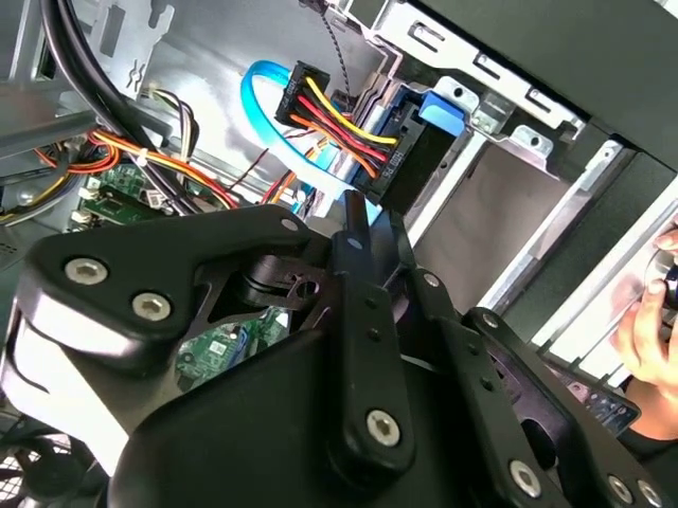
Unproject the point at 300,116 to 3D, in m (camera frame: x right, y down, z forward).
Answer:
(-0.015, -0.052, 0.162)

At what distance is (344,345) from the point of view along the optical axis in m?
0.079

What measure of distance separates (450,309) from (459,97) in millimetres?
81

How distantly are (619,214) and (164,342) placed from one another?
160 millimetres

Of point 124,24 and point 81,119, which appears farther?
point 81,119

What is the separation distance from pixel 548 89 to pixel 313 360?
121mm

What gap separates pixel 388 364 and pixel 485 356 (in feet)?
0.095

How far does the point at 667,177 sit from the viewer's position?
147 mm

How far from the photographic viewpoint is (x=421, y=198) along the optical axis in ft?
0.570

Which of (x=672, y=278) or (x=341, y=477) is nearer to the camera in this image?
(x=341, y=477)

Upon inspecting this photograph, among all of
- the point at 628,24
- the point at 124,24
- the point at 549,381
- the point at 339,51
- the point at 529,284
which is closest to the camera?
the point at 549,381

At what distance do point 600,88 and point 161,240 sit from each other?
0.141 metres

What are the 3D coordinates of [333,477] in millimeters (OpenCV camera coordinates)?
(-1, 34, 63)

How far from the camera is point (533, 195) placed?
20.8cm

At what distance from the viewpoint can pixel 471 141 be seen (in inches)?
6.34

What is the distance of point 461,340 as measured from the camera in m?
0.097

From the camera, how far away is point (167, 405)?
65 millimetres

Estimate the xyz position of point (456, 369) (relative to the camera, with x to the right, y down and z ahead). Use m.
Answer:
(0.024, 0.024, 0.086)

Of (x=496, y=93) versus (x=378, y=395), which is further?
(x=496, y=93)

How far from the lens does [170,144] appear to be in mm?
308

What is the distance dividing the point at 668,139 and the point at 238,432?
165mm

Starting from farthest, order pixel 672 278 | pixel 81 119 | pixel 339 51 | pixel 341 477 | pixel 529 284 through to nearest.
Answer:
pixel 672 278 > pixel 339 51 > pixel 81 119 > pixel 529 284 > pixel 341 477

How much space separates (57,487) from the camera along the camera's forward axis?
295mm
